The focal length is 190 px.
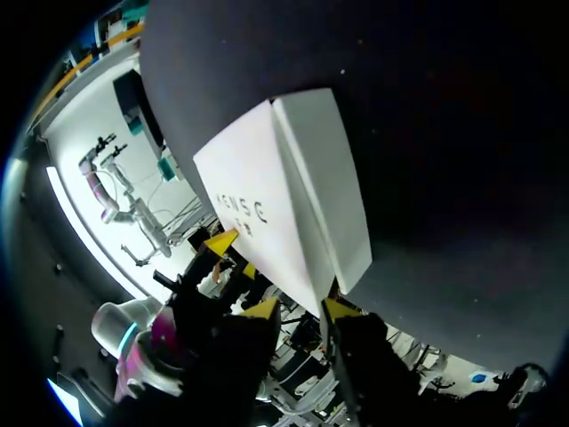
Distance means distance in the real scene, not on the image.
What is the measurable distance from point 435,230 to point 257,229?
0.128m

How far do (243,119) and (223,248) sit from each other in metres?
0.152

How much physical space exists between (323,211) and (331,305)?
0.052 meters

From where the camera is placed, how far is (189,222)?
1631 millimetres

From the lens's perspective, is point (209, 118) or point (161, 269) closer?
point (209, 118)

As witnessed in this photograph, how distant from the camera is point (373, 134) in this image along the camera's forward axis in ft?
0.271

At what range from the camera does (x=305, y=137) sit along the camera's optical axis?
0.076 meters

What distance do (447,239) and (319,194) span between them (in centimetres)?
8.3

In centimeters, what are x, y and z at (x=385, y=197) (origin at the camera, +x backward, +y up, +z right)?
(-10.4, 1.9, 5.4)

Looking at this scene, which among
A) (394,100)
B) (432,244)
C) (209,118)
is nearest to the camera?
(394,100)

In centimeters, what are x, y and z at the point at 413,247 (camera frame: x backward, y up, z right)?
(-11.1, -1.3, 8.0)

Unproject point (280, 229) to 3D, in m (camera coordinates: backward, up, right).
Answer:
(-0.113, 0.000, -0.010)

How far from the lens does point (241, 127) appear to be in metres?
0.088

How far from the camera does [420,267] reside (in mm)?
116

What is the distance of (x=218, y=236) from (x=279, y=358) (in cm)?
543.1

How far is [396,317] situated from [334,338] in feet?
0.538

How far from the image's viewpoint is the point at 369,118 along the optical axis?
78 mm

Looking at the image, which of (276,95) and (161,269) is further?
(161,269)

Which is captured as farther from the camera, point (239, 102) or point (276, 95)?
point (239, 102)

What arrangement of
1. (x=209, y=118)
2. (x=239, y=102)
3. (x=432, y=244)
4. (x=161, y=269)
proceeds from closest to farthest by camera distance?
(x=432, y=244)
(x=239, y=102)
(x=209, y=118)
(x=161, y=269)

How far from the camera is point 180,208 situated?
265.1 cm

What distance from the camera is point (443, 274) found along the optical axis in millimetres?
101

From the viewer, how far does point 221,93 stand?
139mm
